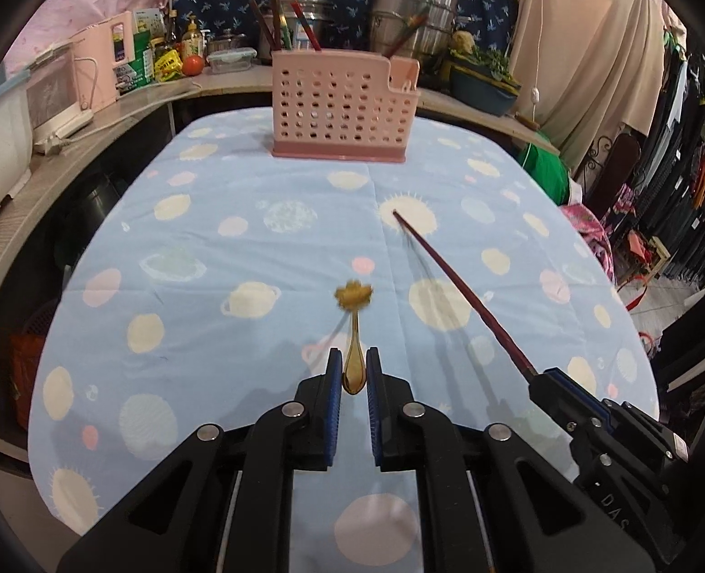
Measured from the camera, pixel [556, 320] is 22.0 cm away.
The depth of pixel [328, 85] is 26.2 cm.
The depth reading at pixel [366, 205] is 28.1 cm.
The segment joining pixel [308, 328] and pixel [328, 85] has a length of 27.1 cm.
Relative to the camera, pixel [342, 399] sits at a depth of 16.2 cm.
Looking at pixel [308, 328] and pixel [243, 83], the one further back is pixel [243, 83].
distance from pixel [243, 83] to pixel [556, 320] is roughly 74.4 cm
